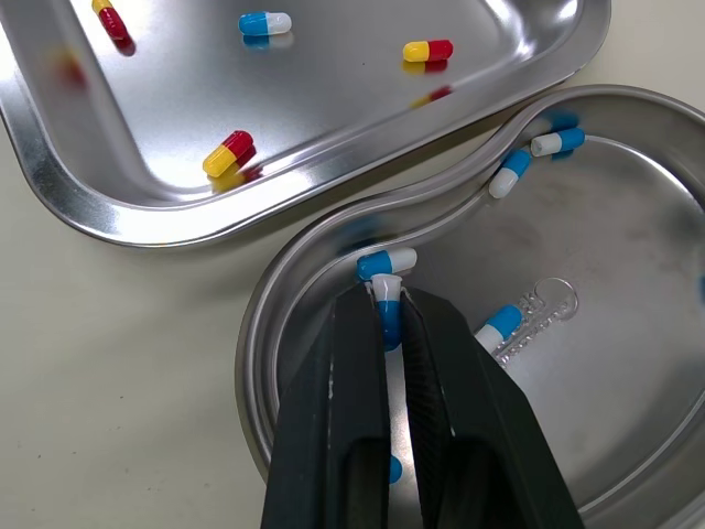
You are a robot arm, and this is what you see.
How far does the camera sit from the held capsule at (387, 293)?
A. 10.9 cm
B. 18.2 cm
A. 10.9 cm
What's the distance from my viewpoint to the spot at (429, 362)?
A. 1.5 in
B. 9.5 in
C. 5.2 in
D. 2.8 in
D. 2.8 in
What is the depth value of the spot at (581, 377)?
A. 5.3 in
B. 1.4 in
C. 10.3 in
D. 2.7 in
A. 5.3 in
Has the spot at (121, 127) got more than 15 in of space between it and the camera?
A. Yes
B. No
B. No
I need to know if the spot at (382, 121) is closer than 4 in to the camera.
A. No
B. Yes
A. No
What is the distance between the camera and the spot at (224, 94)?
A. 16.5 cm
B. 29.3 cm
A. 16.5 cm
